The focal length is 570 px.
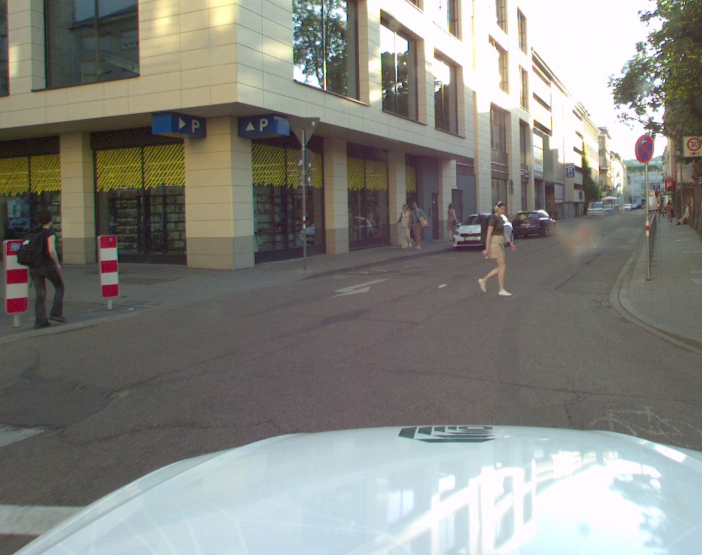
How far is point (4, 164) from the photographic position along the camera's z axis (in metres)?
19.6

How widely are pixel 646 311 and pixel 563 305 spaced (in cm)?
135

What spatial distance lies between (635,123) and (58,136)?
34.8m

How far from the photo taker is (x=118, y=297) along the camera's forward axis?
1024 centimetres

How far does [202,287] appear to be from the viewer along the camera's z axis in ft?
42.8

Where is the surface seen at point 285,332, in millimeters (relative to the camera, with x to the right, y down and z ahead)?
(-813, 705, 8168)

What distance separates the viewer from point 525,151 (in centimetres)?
4501

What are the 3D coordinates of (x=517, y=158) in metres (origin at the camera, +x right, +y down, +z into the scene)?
(12.31, -8.53, 40.05)

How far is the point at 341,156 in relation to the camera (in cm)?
1904

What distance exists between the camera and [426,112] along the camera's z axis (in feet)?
72.2

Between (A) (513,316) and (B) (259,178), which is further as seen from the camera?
(B) (259,178)

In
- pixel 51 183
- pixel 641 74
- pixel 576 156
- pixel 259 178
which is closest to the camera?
pixel 641 74

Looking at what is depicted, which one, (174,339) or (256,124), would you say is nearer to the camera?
(174,339)

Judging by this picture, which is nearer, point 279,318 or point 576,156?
point 279,318

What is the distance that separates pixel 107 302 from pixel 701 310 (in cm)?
943

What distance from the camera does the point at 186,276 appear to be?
15.1m

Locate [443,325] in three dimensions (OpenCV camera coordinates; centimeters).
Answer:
(135, 66, 812)

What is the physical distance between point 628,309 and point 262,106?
29.6 feet

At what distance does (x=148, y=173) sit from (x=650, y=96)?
37045 mm

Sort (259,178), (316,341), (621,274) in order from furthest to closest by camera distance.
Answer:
(259,178) > (621,274) > (316,341)

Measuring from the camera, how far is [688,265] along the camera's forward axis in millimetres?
13109

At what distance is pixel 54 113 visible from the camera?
15.5m

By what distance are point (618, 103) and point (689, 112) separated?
2652 centimetres
